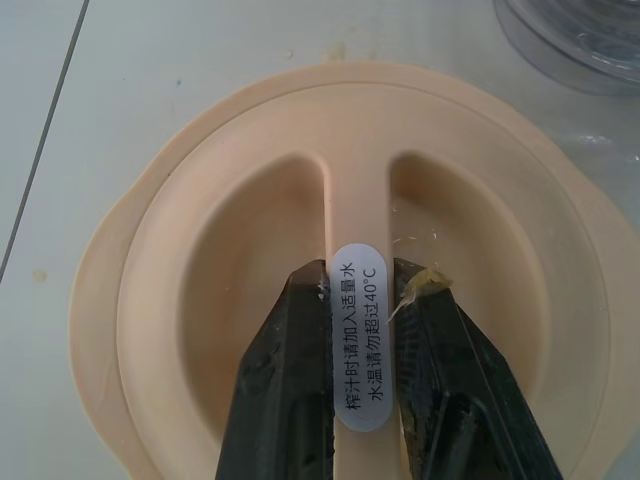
| depth to pixel (270, 152) | 10.3 cm. |
| true distance pixel (63, 199) to pixel (33, 299) | 3.5 cm. |
| farther from lens, pixel (63, 199) or pixel (481, 219) | Pixel (63, 199). |
| pixel (491, 160) depth value | 10.2 cm. |
| camera depth of pixel (588, 40) | 11.7 cm. |
| pixel (33, 299) depth from viewpoint | 13.1 cm. |
| true distance pixel (270, 152) to pixel (491, 160) | 5.8 cm. |
| camera range to pixel (351, 251) | 9.1 cm. |
